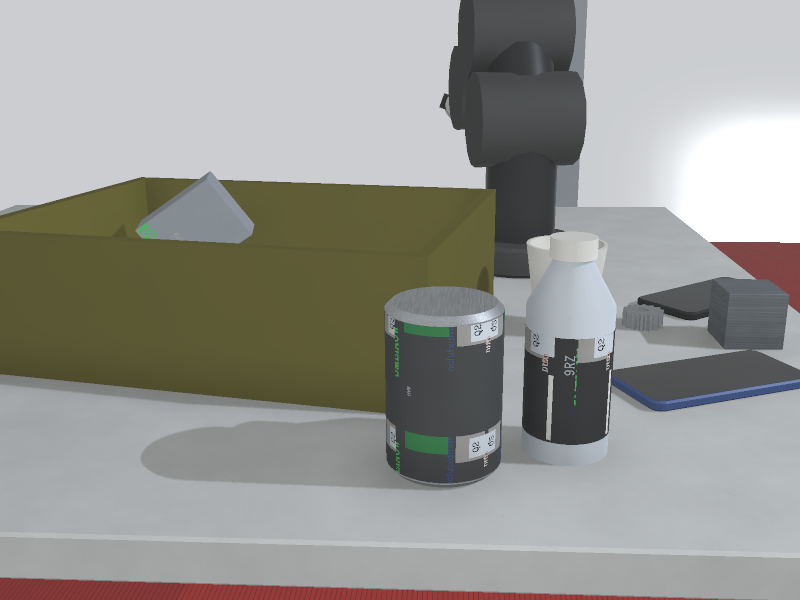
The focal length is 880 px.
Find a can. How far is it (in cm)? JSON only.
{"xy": [444, 384], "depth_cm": 51.5}
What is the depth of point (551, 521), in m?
0.500
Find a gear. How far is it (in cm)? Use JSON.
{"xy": [642, 317], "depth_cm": 82.1}
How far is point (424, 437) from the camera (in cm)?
52.8
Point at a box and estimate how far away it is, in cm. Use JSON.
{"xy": [199, 216], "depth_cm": 88.0}
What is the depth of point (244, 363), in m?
0.667
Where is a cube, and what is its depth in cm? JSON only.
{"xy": [747, 314], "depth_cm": 76.5}
